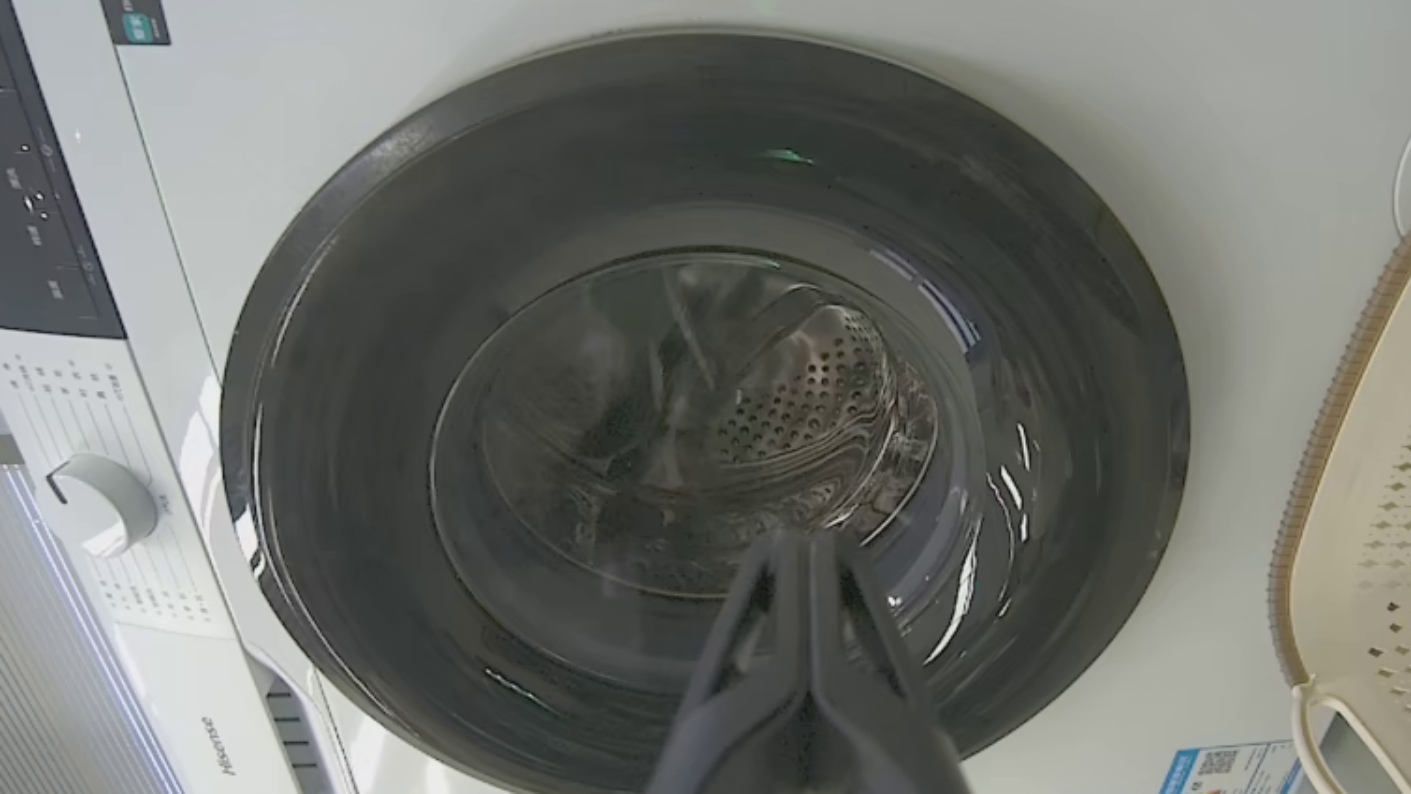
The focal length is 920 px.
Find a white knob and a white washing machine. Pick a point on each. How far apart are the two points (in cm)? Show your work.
White knob: pixel (94, 506), depth ≈ 44.0 cm
White washing machine: pixel (577, 212), depth ≈ 36.3 cm
Difference in the image plane ≈ 28.1 cm
Depth difference = 44.0 - 36.3 = 7.7 cm
Straight-line distance = √(difference in the image plane² + depth difference²) = √(28.1² + 7.7²) = 29.1 cm
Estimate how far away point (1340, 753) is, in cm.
51.8
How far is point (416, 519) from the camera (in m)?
0.465
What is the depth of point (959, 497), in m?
0.505
